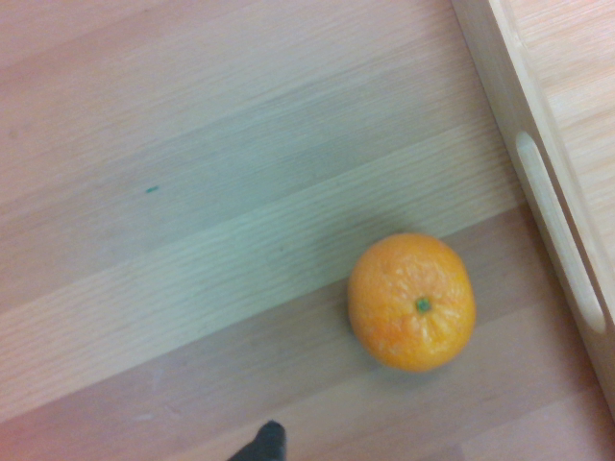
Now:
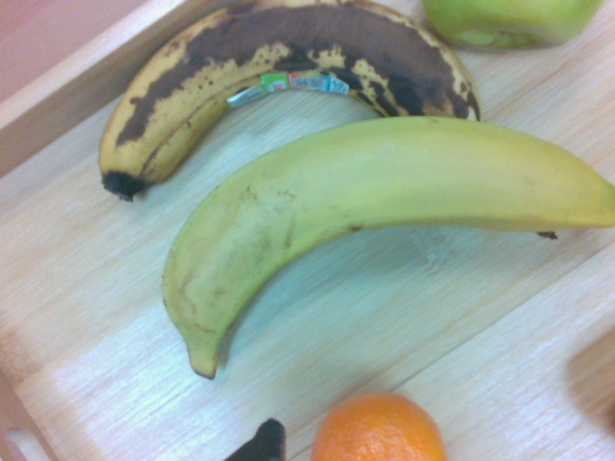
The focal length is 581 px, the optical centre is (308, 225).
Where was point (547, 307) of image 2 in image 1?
out of view
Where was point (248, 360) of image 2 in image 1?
out of view
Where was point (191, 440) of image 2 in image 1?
out of view
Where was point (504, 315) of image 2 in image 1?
out of view
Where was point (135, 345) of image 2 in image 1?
out of view
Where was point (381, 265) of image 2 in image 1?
out of view
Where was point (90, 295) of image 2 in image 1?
[601, 40]
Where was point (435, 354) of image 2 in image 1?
out of view
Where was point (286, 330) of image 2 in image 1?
out of view
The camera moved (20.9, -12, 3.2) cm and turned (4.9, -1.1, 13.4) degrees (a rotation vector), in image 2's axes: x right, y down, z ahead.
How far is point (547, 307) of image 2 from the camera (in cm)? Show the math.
Match in image 1: out of view, so can't triangulate
Estimated depth ≈ 24.2 cm
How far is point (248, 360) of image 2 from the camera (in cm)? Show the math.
Match in image 1: out of view, so can't triangulate
Estimated depth ≈ 24.1 cm
